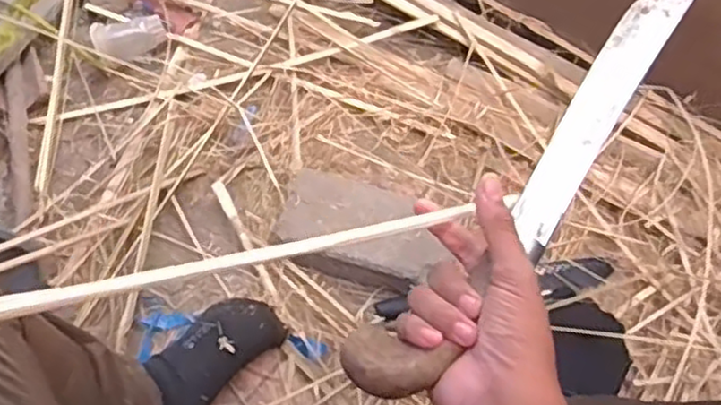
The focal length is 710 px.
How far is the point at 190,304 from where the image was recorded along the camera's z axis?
0.852 meters

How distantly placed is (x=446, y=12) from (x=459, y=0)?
5.9cm

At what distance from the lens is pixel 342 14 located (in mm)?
1030

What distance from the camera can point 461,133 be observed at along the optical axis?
933mm

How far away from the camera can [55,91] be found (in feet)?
3.045

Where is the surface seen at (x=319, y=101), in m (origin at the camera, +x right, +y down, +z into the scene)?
(-0.058, -0.140, 0.962)

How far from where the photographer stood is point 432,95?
3.180 feet

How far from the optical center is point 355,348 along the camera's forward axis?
0.450m

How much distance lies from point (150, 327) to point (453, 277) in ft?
1.623

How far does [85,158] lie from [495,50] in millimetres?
577

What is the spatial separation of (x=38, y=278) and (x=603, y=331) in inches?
25.41

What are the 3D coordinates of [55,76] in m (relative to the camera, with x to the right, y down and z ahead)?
(-0.414, -0.172, 0.933)

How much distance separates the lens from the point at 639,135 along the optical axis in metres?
0.907

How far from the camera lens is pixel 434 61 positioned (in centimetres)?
100.3

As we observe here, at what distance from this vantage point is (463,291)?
17.37 inches

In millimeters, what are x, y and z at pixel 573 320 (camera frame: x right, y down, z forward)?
(229, 125, 793)

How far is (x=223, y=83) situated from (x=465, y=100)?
0.323 m
